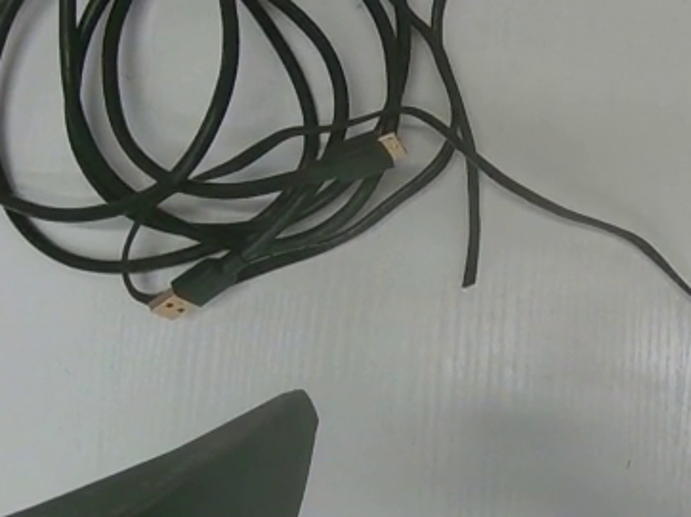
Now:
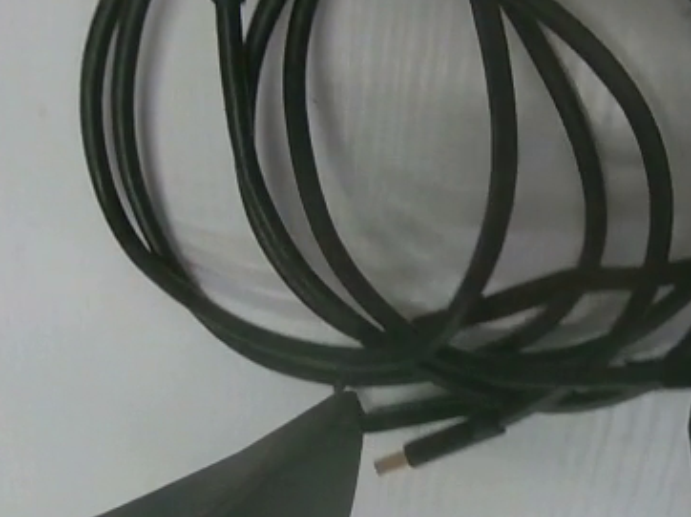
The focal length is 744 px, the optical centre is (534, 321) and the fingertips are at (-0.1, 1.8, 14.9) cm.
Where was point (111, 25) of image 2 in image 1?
out of view
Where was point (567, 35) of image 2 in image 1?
[276, 1]
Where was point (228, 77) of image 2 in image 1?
[63, 39]
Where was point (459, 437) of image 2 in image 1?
[212, 271]
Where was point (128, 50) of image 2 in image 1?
out of view
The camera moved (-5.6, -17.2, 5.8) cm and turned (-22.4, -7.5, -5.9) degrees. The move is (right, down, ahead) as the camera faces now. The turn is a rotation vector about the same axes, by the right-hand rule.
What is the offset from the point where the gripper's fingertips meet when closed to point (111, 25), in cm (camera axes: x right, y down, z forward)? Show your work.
In image 1: out of view, so can't triangulate
Estimated depth ≈ 19.8 cm
Right of the camera ≈ -11.5 cm
Down from the camera ≈ -7.9 cm
Offset = (right, down, depth) - fingertips = (-11.5, -7.9, 19.8) - (-0.1, 1.8, 14.9) = (-11.4, -9.7, 4.9) cm
Between the fingers? no
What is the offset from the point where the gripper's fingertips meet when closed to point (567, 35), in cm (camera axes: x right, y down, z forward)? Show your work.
In image 1: (276, 1)
Lens distortion: small
With the camera's turn undone = (276, 1) rotated by (22.4, 7.5, 5.9) degrees = (380, -446)
Shift in y = -446 - 35 = -481 px
Pixels from centre = -446 - 321 = -767 px
Depth = (focal length · move down - pixels from centre · move ahead) / shift = (744 · (-17.2) - (-767) · 5.8) / (-481) = (-12796.8 - (-4448.6)) / (-481) = -8348.2 / (-481) = 17.4 cm
Right of the camera = (x - centre x) · depth / focal length = (567 - 534) · 17.4 / 744 = 0.8 cm
Down from the camera = (y - centre y) · depth / focal length = (35 - 321) · 17.4 / 744 = -6.7 cm
Offset = (right, down, depth) - fingertips = (0.8, -6.7, 17.4) - (-0.1, 1.8, 14.9) = (0.9, -8.5, 2.5) cm
Between the fingers? no
